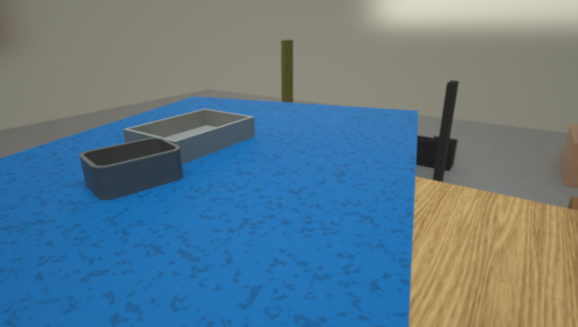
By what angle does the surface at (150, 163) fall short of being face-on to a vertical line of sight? approximately 90 deg
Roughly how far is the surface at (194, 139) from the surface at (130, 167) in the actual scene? approximately 89 millimeters
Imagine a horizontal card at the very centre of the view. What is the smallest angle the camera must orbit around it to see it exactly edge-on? approximately 21 deg
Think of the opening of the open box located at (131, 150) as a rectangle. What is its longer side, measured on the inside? approximately 68 millimeters
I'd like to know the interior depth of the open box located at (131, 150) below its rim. approximately 25 millimeters
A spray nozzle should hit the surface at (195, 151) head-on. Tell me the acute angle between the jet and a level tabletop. approximately 0 deg
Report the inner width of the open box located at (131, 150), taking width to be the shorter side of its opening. approximately 47 millimeters
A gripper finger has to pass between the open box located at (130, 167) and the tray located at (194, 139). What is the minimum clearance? approximately 4 millimeters
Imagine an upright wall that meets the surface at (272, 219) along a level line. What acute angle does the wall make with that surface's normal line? approximately 0 deg
